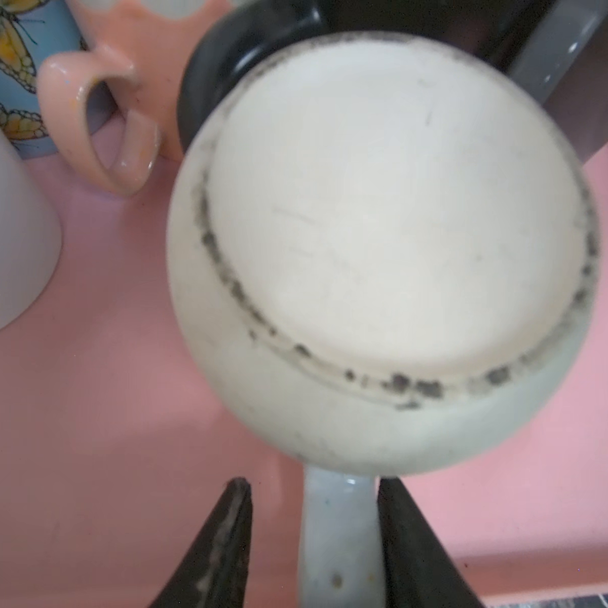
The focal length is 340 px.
**Question:** What depth direction, closer to the camera or farther from it, takes the cream ceramic mug near (385, 243) to the pink mug near (142, 34)?
Options: closer | farther
**Answer:** farther

**Question:** Toward the pink tray near (37, 457), how far does the black mug near (594, 55) need to go in each camera direction: left/right, up/down, forward/back?
Options: 7.4 inches left, 4.9 inches down and 0.6 inches forward | 7.4 inches left, 4.9 inches up and 0.6 inches forward | 7.4 inches right, 4.9 inches up and 0.6 inches forward | 7.4 inches right, 4.9 inches down and 0.6 inches forward
**Answer:** 7.4 inches left, 4.9 inches down and 0.6 inches forward

**Question:** The pink mug near (142, 34) is the target. Which way does the pink tray near (37, 457) have to move in the image to reach it, right or left?
Options: left | right
**Answer:** right

